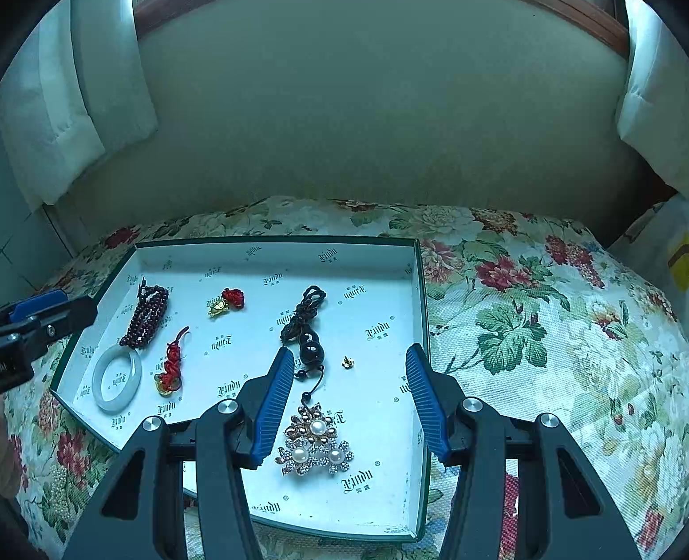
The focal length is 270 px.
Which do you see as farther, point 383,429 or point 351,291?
point 351,291

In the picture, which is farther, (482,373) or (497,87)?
(497,87)

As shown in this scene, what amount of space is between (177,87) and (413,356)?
0.482 metres

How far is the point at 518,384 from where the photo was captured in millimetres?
157

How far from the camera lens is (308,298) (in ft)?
0.705

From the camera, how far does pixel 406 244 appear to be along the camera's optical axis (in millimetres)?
220

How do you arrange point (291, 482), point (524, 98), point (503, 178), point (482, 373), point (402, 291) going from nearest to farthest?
1. point (291, 482)
2. point (482, 373)
3. point (402, 291)
4. point (524, 98)
5. point (503, 178)

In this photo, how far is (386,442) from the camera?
142 millimetres

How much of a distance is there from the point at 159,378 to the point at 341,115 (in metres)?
0.381

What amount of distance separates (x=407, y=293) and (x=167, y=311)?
0.229 meters

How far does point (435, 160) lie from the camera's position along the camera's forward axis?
37.5 centimetres

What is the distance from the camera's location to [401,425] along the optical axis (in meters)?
0.149

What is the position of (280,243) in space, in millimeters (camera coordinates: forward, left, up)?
(239, 58, 33)

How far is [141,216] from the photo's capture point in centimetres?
43.7

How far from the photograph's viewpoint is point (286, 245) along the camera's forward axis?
0.784 feet

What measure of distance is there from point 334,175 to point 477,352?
0.334 m

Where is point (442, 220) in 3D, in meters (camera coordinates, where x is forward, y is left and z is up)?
(0.328, -0.125, 0.077)
